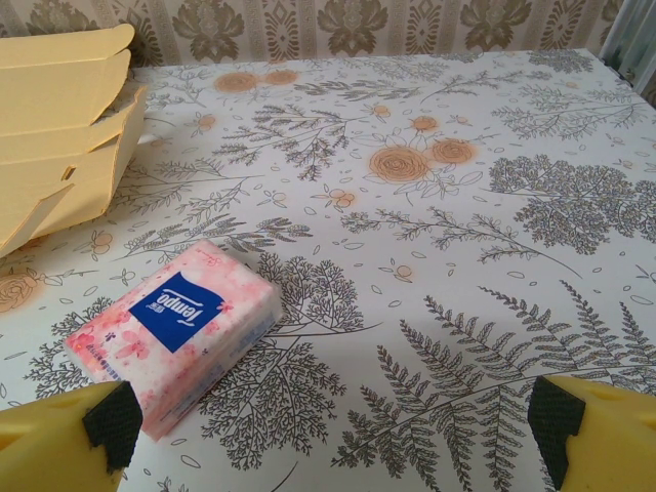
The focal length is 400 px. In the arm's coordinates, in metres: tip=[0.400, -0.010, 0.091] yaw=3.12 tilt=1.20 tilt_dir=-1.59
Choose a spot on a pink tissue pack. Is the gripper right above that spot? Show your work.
Pink tissue pack: at (174, 333)
Spot straight below the gripper: (340, 481)
Offset right in the picture ≈ -0.065 m
Offset up in the picture ≈ 0.048 m
Picture right, in the arm's axes = (cos(yaw), sin(yaw)) = (cos(3.12), sin(3.12)) = (-1.000, 0.022)
Picture up, in the arm's axes = (-sin(yaw), cos(yaw)) = (-0.022, -1.000)
Move = offset right · picture right + offset up · picture up = -0.065 · (-1.000, 0.022) + 0.048 · (-0.022, -1.000) = (0.064, -0.049) m
Target = tip + move = (0.400, -0.010) + (0.064, -0.049) = (0.464, -0.059) m
Length of the move = √(0.064² + (-0.049)²) = 0.081 m
Lined up (within 0.02 m)? 0.081 ≥ 0.02, so no
